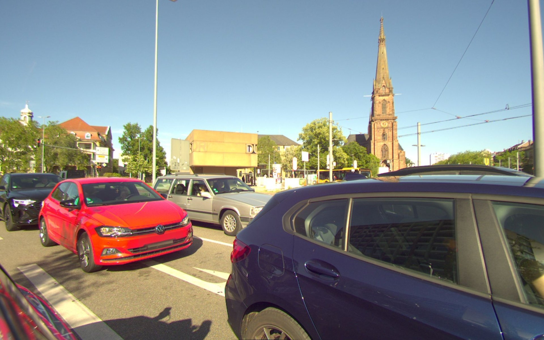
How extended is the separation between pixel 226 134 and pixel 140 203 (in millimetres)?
34840

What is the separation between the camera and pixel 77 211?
459cm

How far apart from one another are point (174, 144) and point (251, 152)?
25.9m

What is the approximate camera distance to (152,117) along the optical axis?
16186mm

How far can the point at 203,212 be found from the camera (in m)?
7.27

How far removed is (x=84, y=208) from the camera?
4.57 meters

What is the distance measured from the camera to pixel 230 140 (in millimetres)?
39403

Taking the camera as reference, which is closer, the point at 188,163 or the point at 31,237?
the point at 31,237

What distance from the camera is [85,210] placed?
14.7 feet

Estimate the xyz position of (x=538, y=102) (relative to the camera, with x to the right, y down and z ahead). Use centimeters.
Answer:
(629, -151, 658)

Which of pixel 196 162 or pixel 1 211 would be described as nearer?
pixel 1 211

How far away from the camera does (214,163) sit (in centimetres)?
3844

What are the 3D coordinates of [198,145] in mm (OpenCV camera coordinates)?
(-9261, -3104, 37684)

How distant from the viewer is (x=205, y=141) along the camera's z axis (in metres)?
38.1

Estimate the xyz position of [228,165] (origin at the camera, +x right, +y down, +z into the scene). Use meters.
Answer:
(-5.43, -0.43, 39.15)

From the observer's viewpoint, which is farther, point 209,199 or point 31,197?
point 31,197

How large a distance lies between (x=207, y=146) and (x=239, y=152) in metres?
4.50

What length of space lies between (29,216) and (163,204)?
521 cm

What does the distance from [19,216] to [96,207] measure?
15.8ft

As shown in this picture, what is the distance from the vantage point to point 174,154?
14.6 metres

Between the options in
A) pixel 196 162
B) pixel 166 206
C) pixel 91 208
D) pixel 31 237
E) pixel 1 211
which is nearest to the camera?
pixel 91 208

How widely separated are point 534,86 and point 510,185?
760 cm

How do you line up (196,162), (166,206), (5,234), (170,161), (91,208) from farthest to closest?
(196,162)
(170,161)
(5,234)
(166,206)
(91,208)
